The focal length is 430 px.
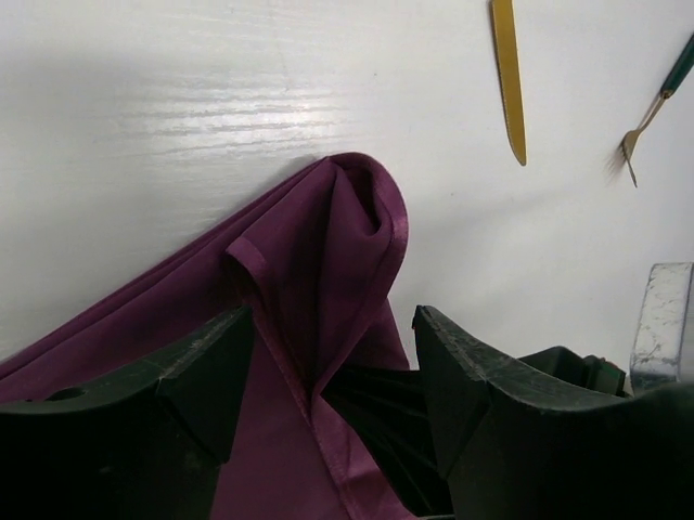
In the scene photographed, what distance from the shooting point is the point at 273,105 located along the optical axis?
0.580 feet

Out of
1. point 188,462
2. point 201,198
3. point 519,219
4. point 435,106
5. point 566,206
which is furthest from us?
point 566,206

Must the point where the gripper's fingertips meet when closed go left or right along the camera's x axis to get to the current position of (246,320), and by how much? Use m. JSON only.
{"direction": "left", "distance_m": 0.026}

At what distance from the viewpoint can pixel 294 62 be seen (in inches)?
6.99

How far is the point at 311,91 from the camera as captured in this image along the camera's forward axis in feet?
0.61

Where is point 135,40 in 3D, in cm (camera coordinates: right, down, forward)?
(-7.3, -7.7, 14.3)

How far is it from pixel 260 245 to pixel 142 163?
52 millimetres

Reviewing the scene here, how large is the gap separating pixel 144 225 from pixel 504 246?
233 millimetres

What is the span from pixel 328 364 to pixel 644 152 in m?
0.38

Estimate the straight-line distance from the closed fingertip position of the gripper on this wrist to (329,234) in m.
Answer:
0.05

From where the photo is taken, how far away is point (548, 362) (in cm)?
14.7

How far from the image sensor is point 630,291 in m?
0.46

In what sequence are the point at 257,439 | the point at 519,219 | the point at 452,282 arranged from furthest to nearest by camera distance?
the point at 519,219 > the point at 452,282 > the point at 257,439

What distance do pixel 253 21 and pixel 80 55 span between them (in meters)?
0.06

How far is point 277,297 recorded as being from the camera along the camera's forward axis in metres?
0.19

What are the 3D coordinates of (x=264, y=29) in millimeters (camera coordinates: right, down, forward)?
(-34, -94, 167)

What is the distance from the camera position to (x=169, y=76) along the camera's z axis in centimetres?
15.1

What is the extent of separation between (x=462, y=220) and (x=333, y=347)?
4.76 inches

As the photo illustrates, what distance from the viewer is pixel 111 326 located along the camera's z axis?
0.508 ft

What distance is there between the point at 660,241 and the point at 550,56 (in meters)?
0.31

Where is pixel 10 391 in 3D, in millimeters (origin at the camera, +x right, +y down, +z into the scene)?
(-114, 42, 141)

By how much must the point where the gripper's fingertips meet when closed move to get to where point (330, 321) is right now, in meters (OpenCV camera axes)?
(-0.003, 0.009, 0.049)

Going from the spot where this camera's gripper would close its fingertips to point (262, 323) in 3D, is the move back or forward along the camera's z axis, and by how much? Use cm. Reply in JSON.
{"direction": "forward", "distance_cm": 3.8}

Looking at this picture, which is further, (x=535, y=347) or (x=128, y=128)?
(x=535, y=347)

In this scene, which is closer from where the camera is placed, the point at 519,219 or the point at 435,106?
the point at 435,106

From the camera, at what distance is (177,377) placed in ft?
0.27

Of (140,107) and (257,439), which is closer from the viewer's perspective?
(140,107)
